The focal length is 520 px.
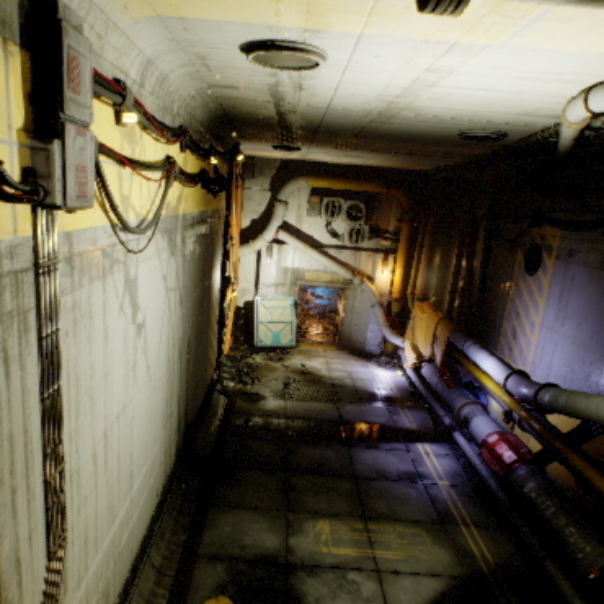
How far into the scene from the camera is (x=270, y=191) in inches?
801

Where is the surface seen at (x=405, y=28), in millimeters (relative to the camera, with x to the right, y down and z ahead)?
(828, -2197, 4511)

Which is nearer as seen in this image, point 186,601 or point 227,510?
point 186,601

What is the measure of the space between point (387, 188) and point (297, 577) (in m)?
14.7

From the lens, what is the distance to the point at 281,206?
65.0 feet

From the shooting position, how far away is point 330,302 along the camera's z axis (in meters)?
30.3

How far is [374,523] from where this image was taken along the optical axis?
31.6 feet

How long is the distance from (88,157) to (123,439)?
333cm

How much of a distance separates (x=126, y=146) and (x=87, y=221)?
130 centimetres

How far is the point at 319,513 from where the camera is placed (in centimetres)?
975

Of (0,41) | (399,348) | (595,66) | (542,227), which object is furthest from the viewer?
(399,348)

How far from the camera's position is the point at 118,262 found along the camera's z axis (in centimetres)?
524

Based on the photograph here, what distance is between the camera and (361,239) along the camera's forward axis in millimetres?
20323

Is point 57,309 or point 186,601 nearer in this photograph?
point 57,309

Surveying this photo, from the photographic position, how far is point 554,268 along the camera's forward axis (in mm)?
12901

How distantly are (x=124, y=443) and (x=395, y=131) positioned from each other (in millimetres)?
7678

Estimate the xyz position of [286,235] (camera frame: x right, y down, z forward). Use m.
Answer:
(-0.64, -2.42, 20.08)

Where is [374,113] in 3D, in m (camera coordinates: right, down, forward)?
(1.12, -2.93, 8.62)

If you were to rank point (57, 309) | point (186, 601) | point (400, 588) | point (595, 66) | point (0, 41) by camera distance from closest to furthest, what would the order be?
point (0, 41) < point (57, 309) < point (595, 66) < point (186, 601) < point (400, 588)

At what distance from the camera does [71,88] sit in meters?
3.43

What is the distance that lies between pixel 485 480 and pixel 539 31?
937 cm

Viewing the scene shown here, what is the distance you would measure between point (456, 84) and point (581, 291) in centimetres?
722

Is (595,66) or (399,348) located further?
(399,348)
